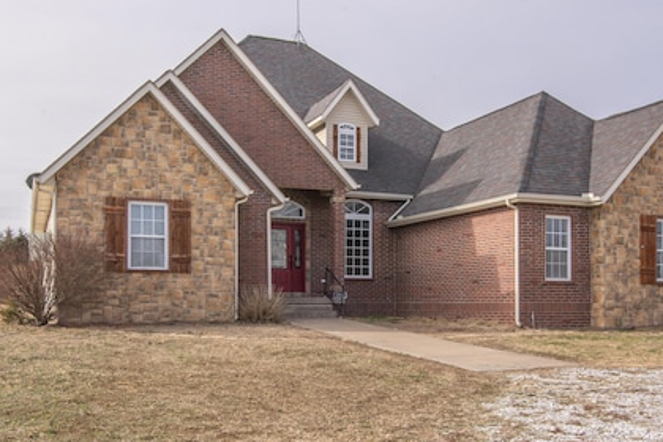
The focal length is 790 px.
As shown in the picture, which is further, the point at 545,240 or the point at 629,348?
the point at 545,240

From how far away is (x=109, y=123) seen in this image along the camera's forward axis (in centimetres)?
1675

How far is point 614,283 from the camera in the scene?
18410 millimetres

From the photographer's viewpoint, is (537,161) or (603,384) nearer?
(603,384)

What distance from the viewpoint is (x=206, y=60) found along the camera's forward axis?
20878 millimetres

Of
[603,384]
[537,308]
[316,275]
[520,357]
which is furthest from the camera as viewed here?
[316,275]

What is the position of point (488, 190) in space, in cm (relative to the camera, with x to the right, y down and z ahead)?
(387, -76, 1936)

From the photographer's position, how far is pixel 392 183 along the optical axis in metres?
23.9

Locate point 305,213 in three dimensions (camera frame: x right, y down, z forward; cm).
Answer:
(-73, -20, 2254)

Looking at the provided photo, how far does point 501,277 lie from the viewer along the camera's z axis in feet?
60.7

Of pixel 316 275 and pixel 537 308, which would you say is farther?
pixel 316 275

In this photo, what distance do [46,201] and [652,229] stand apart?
593 inches

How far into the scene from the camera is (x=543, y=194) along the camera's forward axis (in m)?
17.9

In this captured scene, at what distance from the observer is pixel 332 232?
2197 cm

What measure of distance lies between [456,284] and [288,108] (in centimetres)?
637

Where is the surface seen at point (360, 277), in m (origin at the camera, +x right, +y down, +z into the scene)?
(0.86, 1.64, 23.19)

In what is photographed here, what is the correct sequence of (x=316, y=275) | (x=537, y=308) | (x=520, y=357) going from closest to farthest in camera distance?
(x=520, y=357) → (x=537, y=308) → (x=316, y=275)

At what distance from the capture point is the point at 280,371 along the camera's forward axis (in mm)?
10146

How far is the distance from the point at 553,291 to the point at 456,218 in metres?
3.48

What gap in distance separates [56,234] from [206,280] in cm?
316

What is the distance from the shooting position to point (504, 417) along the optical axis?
7.54m

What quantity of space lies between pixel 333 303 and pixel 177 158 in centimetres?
674

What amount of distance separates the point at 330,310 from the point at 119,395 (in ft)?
40.8
